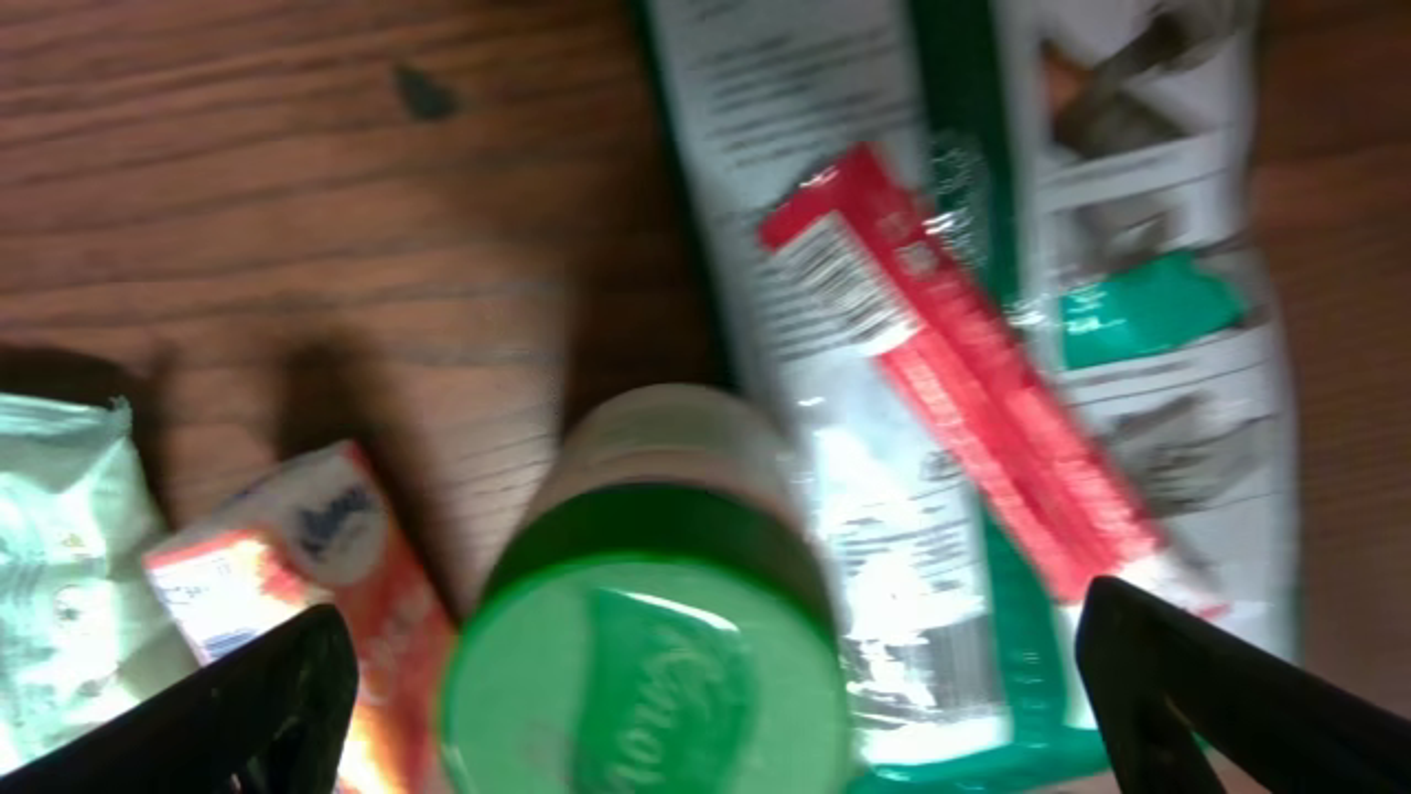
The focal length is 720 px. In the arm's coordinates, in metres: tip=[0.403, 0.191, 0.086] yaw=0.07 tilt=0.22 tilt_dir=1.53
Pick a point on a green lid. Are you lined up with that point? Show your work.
Green lid: pixel (644, 680)
Where the gripper would land: (696, 647)
Offset right in the image ≈ -0.006 m
Offset up in the image ≈ -0.006 m
Image right, in the arm's axes = (cos(yaw), sin(yaw)) = (cos(0.07), sin(0.07)) = (0.998, 0.070)
Image up, in the arm's axes = (-sin(yaw), cos(yaw)) = (-0.070, 0.998)
Move = offset right × image right + offset up × image up = -0.006 × (0.998, 0.070) + (-0.006) × (-0.070, 0.998) = (-0.006, -0.006) m
Goal = tip + move = (0.403, 0.191) + (-0.006, -0.006) = (0.397, 0.185) m
Distance to move = √((-0.006)² + (-0.006)²) = 0.008 m
Lined up (within 0.02 m)? 0.008 < 0.02, so yes
